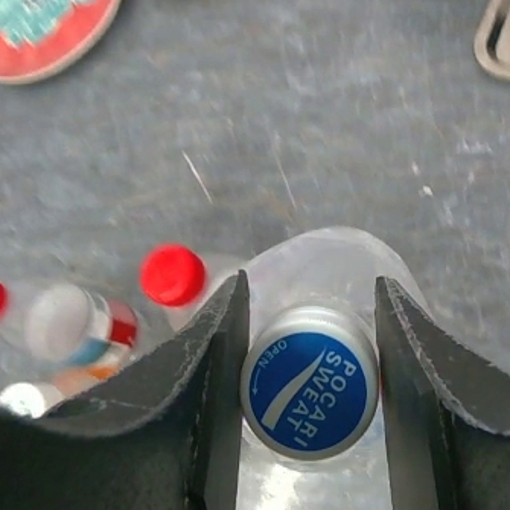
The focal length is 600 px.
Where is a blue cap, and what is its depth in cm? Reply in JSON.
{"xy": [311, 385], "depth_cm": 12.1}
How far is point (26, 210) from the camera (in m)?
0.643
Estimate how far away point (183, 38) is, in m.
0.679
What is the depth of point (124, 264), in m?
0.584
